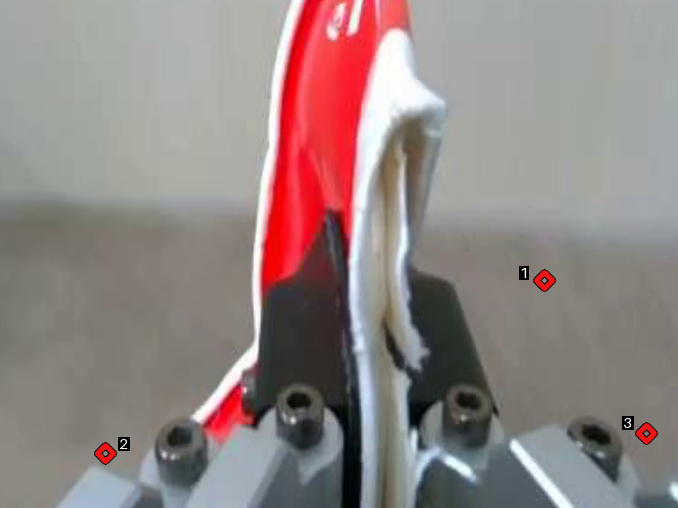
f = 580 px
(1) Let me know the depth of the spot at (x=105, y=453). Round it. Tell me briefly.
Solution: Depth: 55 cm.
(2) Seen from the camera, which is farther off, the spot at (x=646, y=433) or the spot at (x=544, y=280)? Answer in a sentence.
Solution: The spot at (x=544, y=280), it's more distant.
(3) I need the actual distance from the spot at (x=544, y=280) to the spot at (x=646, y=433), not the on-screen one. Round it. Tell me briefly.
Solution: Roughly 16 cm.
